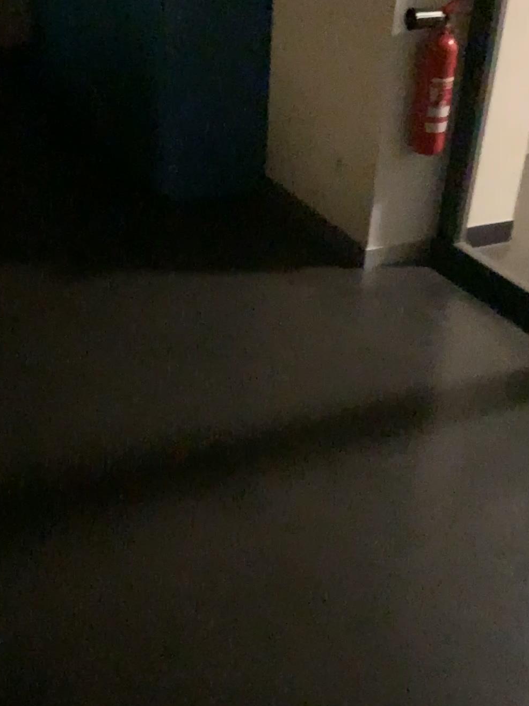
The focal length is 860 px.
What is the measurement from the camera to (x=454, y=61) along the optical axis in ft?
10.2

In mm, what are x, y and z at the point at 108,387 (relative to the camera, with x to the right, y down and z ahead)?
(-475, 105, 2602)

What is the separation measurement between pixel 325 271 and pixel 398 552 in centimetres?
158

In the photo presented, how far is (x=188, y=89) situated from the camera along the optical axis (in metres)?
3.78

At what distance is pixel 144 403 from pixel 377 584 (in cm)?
94

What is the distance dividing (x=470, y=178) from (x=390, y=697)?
219cm

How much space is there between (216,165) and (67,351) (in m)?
1.52

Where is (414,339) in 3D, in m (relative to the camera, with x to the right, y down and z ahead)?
(0.51, -0.05, 2.94)

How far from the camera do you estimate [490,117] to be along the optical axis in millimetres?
3257

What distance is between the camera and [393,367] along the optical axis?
2774mm

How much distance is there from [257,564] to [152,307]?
134 centimetres

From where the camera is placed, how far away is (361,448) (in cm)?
239

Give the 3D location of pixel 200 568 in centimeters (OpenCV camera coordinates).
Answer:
(-15, 50, 195)

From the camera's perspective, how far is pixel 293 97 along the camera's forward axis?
3713mm

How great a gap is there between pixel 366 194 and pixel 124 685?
2183 mm

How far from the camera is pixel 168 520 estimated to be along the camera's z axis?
209 centimetres

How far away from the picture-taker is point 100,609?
183cm

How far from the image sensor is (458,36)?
122 inches
